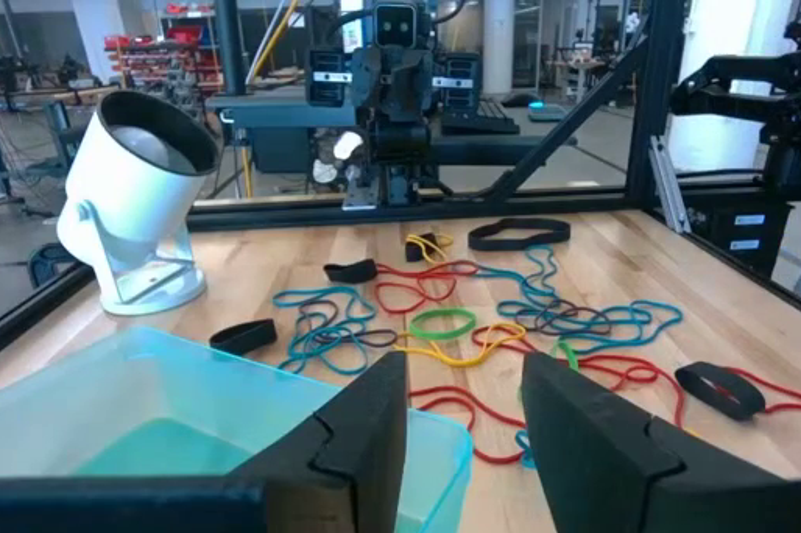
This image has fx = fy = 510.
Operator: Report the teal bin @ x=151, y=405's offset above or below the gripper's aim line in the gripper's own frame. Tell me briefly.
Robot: The gripper should go 6.3 in down.
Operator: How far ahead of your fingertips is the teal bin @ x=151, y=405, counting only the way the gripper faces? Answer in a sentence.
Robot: Ignoring sideways offset, the teal bin @ x=151, y=405 is ahead of the fingertips along the gripper's axis by 9.0 in.
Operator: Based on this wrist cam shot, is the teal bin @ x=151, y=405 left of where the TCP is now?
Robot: yes
